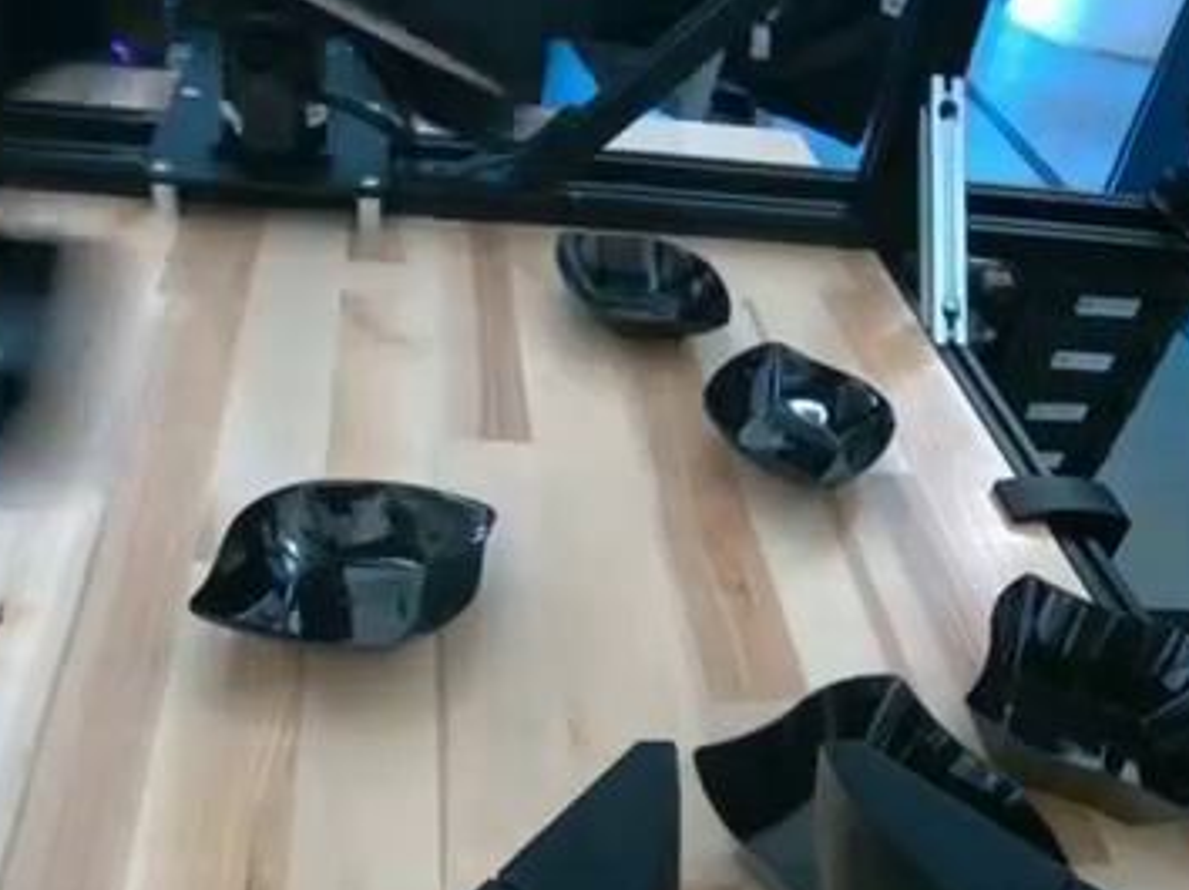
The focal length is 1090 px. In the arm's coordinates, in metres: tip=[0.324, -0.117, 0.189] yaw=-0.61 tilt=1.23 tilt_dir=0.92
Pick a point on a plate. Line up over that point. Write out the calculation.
Plate: pixel (790, 760)
Spot straight below the gripper: below the image
Error right in the image ≈ 0.051 m
Error up in the image ≈ 0.164 m
Image right, in the arm's axes = (cos(yaw), sin(yaw)) = (cos(-0.61), sin(-0.61)) = (0.820, -0.573)
Image up, in the arm's axes = (-sin(yaw), cos(yaw)) = (0.573, 0.820)
Move = error right × image right + error up × image up = 0.051 × (0.820, -0.573) + 0.164 × (0.573, 0.820) = (0.136, 0.105) m
New position = tip + move = (0.324, -0.117) + (0.136, 0.105) = (0.460, -0.012) m
Length of the move = √(0.136² + 0.105²) = 0.172 m
Lined up to begin with (within 0.02 m)? 0.172 ≥ 0.02, so no
